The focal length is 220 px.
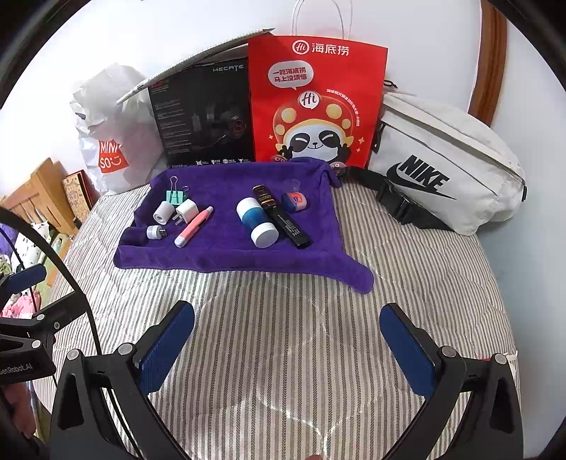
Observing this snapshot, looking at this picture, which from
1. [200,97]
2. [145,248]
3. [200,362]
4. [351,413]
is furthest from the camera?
[200,97]

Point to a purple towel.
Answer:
[219, 255]

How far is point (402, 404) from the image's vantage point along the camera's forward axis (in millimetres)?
171

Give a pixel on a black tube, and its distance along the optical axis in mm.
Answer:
(281,215), 332 mm

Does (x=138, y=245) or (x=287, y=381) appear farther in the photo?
(x=138, y=245)

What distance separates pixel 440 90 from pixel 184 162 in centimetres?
59.3

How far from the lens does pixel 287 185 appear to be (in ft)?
1.288

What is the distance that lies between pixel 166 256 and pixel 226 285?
0.311 feet

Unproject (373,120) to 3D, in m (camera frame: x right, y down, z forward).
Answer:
(0.156, -0.219, 0.331)

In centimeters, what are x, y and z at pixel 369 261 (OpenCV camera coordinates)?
(11.8, 3.0, 29.8)

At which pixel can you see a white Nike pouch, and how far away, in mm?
[446, 166], 281 mm

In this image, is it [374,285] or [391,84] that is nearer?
[374,285]

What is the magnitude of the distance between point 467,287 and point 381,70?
38.8 cm

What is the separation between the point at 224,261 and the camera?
0.270 meters

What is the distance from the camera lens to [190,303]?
25.7cm

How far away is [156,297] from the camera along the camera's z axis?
10.22 inches

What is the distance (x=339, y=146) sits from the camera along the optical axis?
381 millimetres

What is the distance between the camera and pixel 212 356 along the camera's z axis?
0.705 feet

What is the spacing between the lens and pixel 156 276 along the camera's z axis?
0.280 m

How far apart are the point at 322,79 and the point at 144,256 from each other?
0.395 metres
